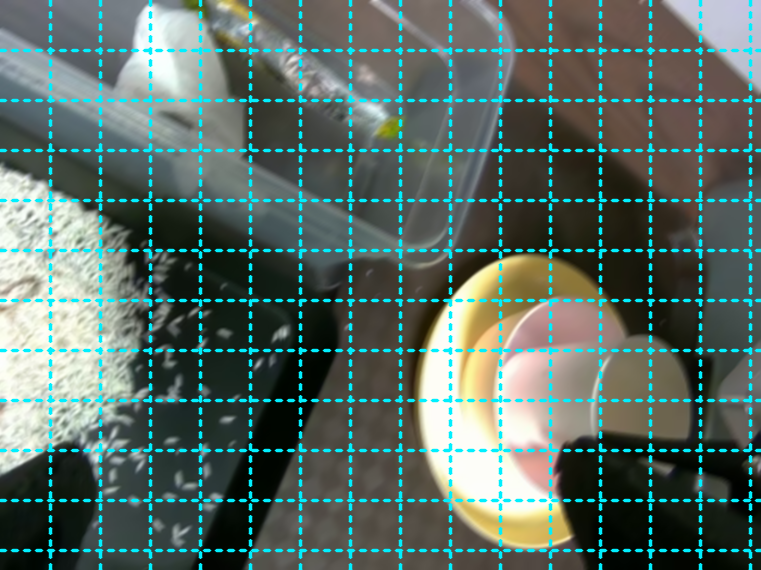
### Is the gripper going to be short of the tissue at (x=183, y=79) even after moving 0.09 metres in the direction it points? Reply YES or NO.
YES.

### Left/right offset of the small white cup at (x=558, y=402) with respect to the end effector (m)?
0.128 to the right

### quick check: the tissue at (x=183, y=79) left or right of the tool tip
left

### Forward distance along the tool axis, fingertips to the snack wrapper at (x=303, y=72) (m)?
0.209

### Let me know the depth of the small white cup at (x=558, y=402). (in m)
0.277

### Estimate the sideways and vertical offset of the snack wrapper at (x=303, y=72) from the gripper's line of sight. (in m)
0.009 to the left / 0.056 up

